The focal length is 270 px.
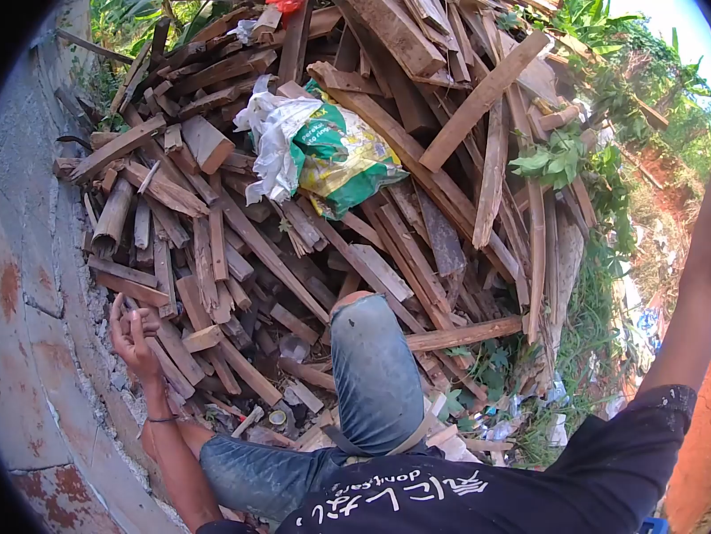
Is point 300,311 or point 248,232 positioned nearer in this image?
point 248,232

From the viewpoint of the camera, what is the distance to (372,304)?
15.07 inches

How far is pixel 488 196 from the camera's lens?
600mm

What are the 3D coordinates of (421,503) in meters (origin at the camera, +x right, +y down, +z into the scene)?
(0.057, 0.226, 0.182)

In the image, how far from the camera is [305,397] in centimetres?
110.5

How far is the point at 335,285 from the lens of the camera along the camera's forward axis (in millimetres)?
1319

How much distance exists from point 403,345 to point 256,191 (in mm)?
533

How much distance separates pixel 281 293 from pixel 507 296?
3.818 feet

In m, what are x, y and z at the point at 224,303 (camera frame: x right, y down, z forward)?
(-0.432, 0.117, 0.819)

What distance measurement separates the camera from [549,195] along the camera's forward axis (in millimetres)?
912

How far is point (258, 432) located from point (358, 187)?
0.814 metres

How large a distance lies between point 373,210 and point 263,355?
846 mm

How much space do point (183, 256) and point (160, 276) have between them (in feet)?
0.617

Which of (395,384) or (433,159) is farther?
(433,159)

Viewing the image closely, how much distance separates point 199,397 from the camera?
0.798 m

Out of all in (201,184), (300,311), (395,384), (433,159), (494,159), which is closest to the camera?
(395,384)

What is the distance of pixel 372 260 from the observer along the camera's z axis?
92.8 centimetres

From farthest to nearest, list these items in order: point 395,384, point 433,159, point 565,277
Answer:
point 565,277 > point 433,159 > point 395,384

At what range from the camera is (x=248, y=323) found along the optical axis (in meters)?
1.047

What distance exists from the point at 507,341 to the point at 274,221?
1.175m

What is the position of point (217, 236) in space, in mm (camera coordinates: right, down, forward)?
(-453, -100, 811)

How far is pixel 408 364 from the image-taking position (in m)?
0.390

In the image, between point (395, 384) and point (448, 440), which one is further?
point (448, 440)
